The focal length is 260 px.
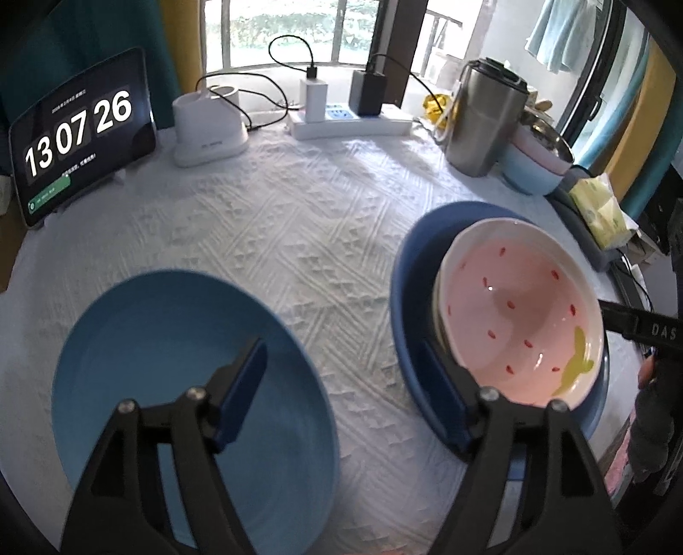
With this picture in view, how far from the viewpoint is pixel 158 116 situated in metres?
0.27

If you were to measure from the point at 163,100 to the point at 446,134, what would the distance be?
405 mm

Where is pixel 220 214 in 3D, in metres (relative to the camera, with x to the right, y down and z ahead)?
(-0.112, -0.057, 0.224)

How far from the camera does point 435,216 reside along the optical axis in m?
0.14

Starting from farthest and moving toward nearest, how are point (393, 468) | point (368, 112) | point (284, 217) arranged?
point (368, 112) > point (284, 217) > point (393, 468)

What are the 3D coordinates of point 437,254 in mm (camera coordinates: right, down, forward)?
(57, -12, 144)

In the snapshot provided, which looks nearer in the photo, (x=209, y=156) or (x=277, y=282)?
(x=277, y=282)

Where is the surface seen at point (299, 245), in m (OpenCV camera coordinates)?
(-0.033, -0.025, 0.215)

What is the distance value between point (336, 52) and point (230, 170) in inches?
71.28

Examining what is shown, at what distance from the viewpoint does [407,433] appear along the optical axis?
0.473 feet

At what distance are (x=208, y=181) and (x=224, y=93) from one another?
0.434 feet

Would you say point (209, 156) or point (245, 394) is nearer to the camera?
point (245, 394)

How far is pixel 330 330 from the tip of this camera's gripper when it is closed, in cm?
4.9

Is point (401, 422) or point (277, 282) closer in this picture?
point (401, 422)

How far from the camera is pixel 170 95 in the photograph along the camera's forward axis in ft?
0.81

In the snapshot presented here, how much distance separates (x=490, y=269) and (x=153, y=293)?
221 mm

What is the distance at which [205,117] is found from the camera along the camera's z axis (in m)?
0.25

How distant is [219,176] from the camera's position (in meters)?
0.25

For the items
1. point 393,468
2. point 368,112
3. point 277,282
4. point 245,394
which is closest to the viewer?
point 245,394

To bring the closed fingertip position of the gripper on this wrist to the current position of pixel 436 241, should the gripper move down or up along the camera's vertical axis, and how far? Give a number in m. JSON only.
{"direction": "up", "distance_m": 0.054}

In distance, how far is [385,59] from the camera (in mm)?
366

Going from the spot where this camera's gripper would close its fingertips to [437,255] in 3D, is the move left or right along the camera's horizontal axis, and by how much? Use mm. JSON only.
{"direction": "right", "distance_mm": 56}

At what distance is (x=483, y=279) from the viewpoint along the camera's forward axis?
0.501ft

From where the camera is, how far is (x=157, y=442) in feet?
0.20

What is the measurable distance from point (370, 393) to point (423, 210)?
191 mm

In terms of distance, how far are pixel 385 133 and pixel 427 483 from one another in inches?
16.15

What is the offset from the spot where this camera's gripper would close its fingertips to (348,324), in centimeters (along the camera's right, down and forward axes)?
(0.6, 0.0, 5.2)
